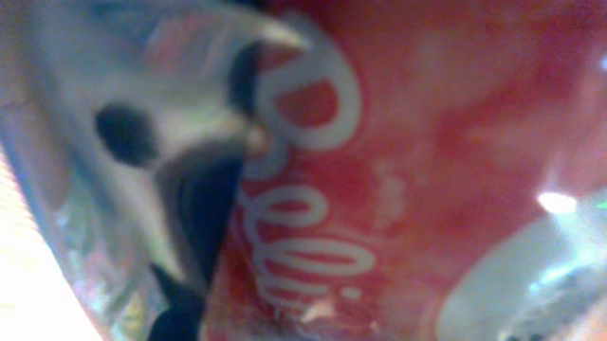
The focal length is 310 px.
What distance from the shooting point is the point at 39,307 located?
248 mm

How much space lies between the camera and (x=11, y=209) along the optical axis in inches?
9.65

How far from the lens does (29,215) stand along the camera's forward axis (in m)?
0.25

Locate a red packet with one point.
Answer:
[426,142]

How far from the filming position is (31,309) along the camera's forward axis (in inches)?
9.76

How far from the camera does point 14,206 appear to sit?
0.805 feet
